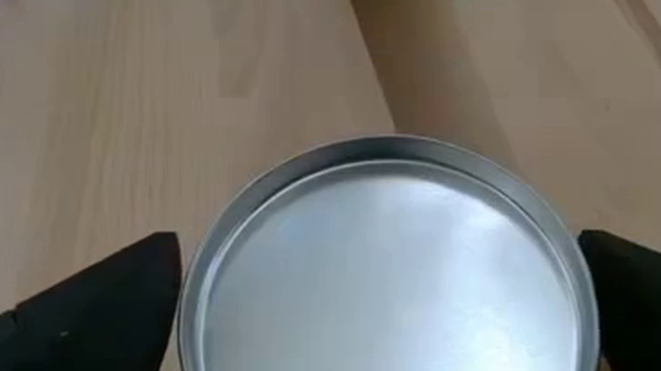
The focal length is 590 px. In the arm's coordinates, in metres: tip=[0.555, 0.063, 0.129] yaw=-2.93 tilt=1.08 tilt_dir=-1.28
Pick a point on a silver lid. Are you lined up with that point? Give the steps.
Silver lid: pixel (390, 310)
Spot straight below the gripper: (392, 258)
Error right in the image ≈ 0.000 m
Error up in the image ≈ -0.016 m
Image right, in the arm's axes = (cos(yaw), sin(yaw)) = (cos(-2.93), sin(-2.93)) = (-0.978, -0.210)
Image up, in the arm's axes = (-sin(yaw), cos(yaw)) = (0.210, -0.978)
Move = error right × image right + error up × image up = 0.000 × (-0.978, -0.210) + (-0.016) × (0.210, -0.978) = (-0.003, 0.016) m
Target = tip + move = (0.555, 0.063) + (-0.003, 0.016) = (0.552, 0.079) m
Length of the move = √((-0.003)² + 0.016²) = 0.016 m
Lined up (within 0.02 m)? 0.016 < 0.02, so yes
